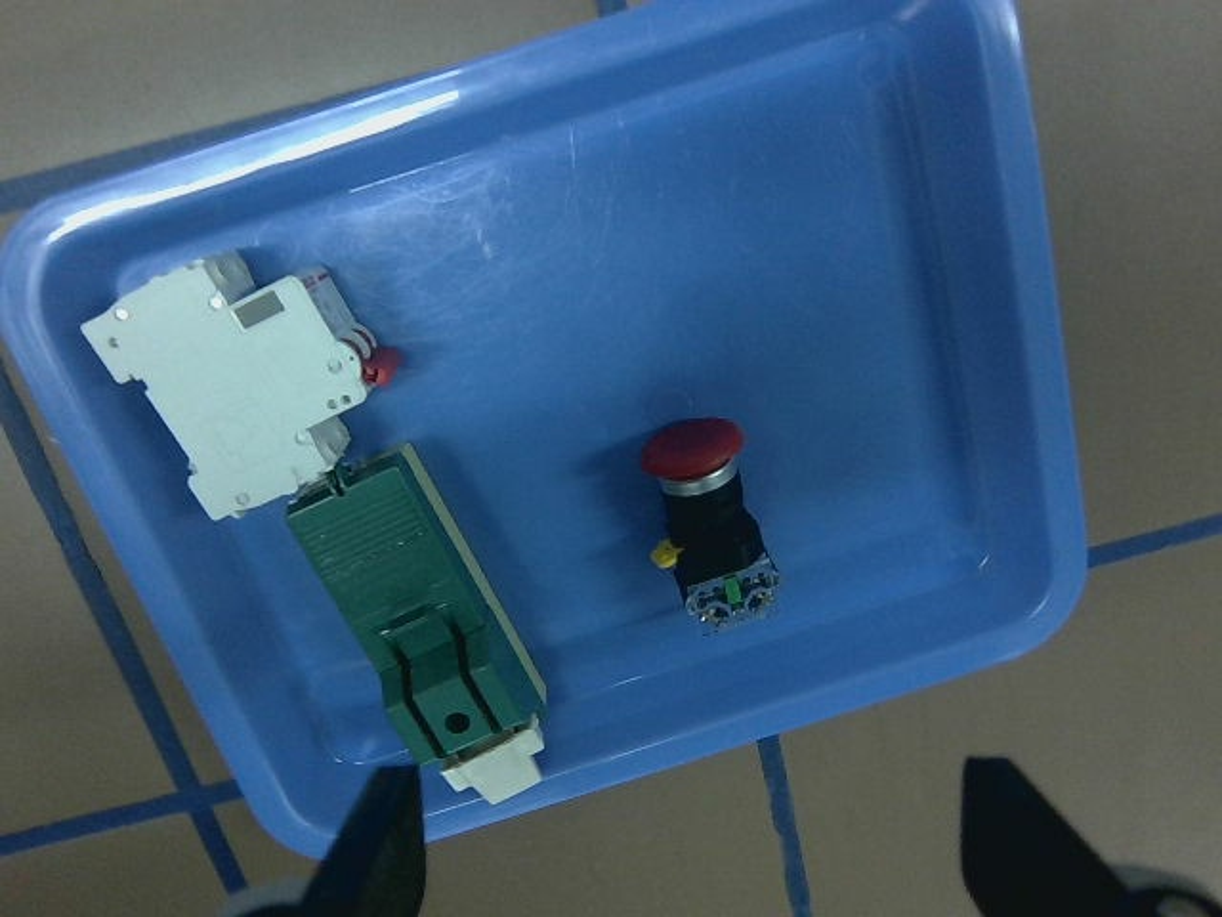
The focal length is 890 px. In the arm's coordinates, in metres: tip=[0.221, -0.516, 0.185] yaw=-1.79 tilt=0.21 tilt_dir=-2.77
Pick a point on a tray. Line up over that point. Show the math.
Tray: at (802, 213)
Going straight down, the gripper lands at: (594, 476)
Error right in the image: about 0.077 m
Error up in the image: about 0.095 m
Image right, in the arm's axes = (cos(yaw), sin(yaw)) = (cos(-1.79), sin(-1.79)) = (-0.217, -0.976)
Image up, in the arm's axes = (-sin(yaw), cos(yaw)) = (0.976, -0.217)
Move = error right * image right + error up * image up = 0.077 * (-0.217, -0.976) + 0.095 * (0.976, -0.217) = (0.076, -0.096) m
Goal = tip + move = (0.221, -0.516) + (0.076, -0.096) = (0.297, -0.612) m
Distance to move = sqrt(0.076^2 + (-0.096)^2) = 0.122 m
Lined up to begin with (within 0.02 m)? 0.122 >= 0.02, so no
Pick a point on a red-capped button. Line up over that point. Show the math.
Red-capped button: at (707, 522)
Going straight down, the gripper lands at: (594, 476)
Error right in the image: about 0.037 m
Error up in the image: about -0.010 m
Image right, in the arm's axes = (cos(yaw), sin(yaw)) = (cos(-1.79), sin(-1.79)) = (-0.217, -0.976)
Image up, in the arm's axes = (-sin(yaw), cos(yaw)) = (0.976, -0.217)
Move = error right * image right + error up * image up = 0.037 * (-0.217, -0.976) + (-0.010) * (0.976, -0.217) = (-0.018, -0.034) m
Goal = tip + move = (0.221, -0.516) + (-0.018, -0.034) = (0.203, -0.550) m
Distance to move = sqrt((-0.018)^2 + (-0.034)^2) = 0.038 m
Lined up to begin with (within 0.02 m)? 0.038 >= 0.02, so no
